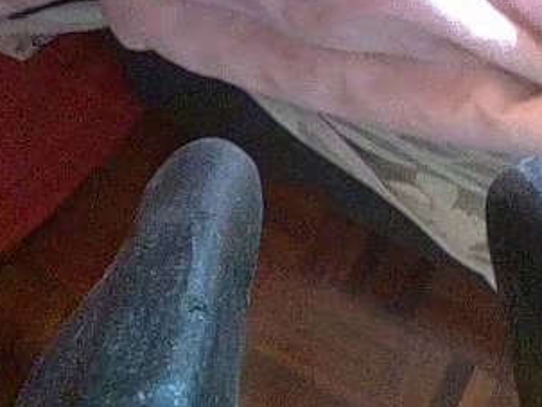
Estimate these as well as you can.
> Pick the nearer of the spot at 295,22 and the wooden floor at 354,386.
the spot at 295,22
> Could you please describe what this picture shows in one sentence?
Two dark, rounded gripper fingers reach out over a brown wooden floor, with pale pink fabric hanging above a patterned cloth and a red surface at the left.
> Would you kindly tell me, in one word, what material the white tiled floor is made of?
Wood
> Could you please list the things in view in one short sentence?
I can see two dark gripper fingers, a wooden floor, pink fabric, a pale patterned cloth and a red surface.
